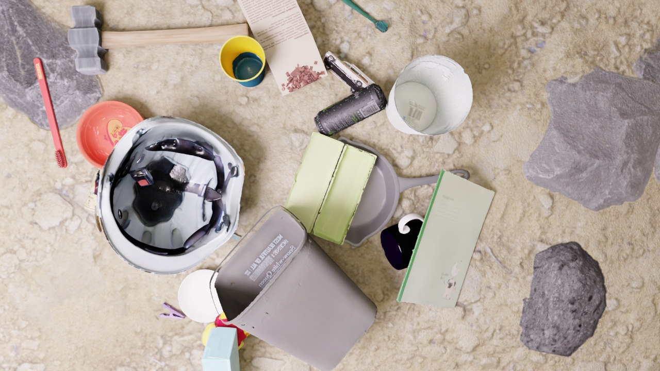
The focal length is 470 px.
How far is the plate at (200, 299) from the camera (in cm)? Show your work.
Edge pixels: (201, 269), (201, 323)
Actual span parallel to the image plane ≈ 10.5 cm
Apparent span = 323 - 269 = 54 px
Distance = focal length × actual span / apparent span = 470 × 10.5 / 54 = 91.4 cm
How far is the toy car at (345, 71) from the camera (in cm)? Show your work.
Edge pixels: (325, 53), (365, 87)
Actual span parallel to the image plane ≈ 10.2 cm
Apparent span = √((365 - 325)² + (87 - 53)²) = 52 px
Distance = focal length × actual span / apparent span = 470 × 10.2 / 52 = 92.2 cm
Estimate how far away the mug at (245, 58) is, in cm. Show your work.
Edge pixels: (244, 35), (244, 86)
Actual span parallel to the image plane ≈ 9.2 cm
Apparent span = 86 - 35 = 51 px
Distance = focal length × actual span / apparent span = 470 × 9.2 / 51 = 84.8 cm
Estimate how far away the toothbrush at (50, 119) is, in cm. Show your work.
Edge pixels: (36, 57), (63, 167)
Actual span parallel to the image plane ≈ 21.5 cm
Apparent span = √((63 - 36)² + (167 - 57)²) = 113 px
Distance = focal length × actual span / apparent span = 470 × 21.5 / 113 = 89.4 cm
